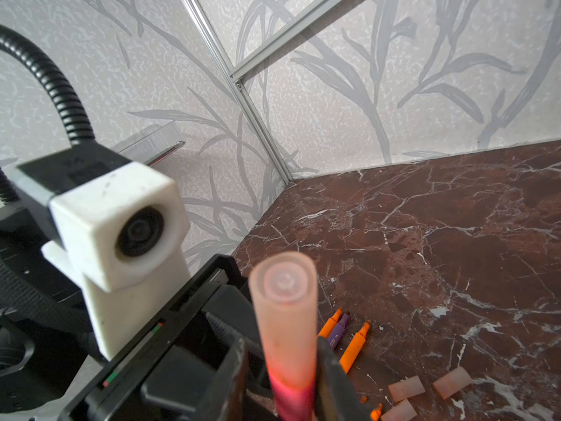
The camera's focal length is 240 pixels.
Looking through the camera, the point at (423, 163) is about 0.574 meters away.
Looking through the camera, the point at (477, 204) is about 0.414 meters away.
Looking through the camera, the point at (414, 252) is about 0.408 meters away.
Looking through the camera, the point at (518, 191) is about 0.395 meters away.
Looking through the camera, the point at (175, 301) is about 0.129 meters away.
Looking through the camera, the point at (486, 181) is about 0.441 meters away.
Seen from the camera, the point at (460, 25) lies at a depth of 0.441 meters.
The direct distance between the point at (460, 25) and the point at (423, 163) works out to 0.251 meters.
